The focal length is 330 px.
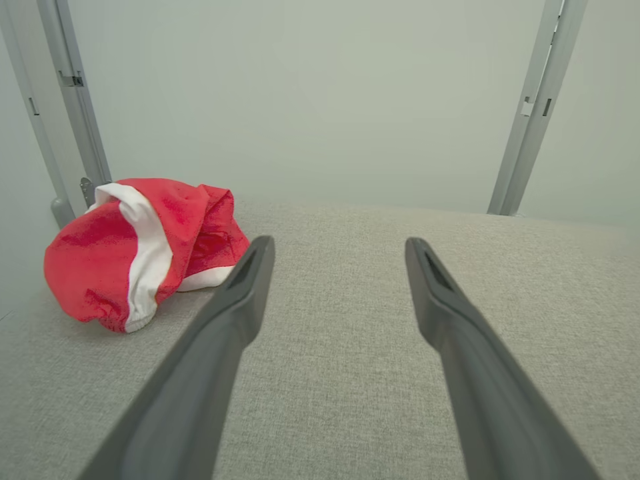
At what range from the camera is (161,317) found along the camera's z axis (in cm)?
27.7

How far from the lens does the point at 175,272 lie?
258 mm

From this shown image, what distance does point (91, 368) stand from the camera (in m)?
0.236

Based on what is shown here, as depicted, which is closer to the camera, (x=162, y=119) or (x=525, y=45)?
(x=525, y=45)

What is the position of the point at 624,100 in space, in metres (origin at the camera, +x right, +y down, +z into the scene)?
(0.615, -0.282, 0.610)

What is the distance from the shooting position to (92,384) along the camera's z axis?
226 millimetres

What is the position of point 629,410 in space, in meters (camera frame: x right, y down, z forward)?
(0.208, 0.115, 0.207)

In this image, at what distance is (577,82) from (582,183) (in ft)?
0.735

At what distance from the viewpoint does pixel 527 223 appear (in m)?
0.444

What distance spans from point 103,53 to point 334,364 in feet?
2.773

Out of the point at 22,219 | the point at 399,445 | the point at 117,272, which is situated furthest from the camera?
the point at 22,219

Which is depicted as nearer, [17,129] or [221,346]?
[221,346]

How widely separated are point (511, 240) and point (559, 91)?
457 mm

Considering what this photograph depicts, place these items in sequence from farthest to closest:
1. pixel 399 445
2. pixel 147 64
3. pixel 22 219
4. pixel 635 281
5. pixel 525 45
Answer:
1. pixel 147 64
2. pixel 22 219
3. pixel 525 45
4. pixel 635 281
5. pixel 399 445

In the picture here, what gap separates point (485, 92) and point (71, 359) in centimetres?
76.2

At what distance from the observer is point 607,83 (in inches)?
23.72

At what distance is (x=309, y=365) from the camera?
0.238 meters

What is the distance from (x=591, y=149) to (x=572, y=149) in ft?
0.127

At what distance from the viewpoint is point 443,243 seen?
14.82 inches

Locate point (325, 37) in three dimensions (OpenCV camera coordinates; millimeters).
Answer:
(11, -405, 632)

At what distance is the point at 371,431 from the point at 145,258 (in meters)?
0.207

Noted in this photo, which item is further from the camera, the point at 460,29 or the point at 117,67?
the point at 117,67

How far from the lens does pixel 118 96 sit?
74.7 cm
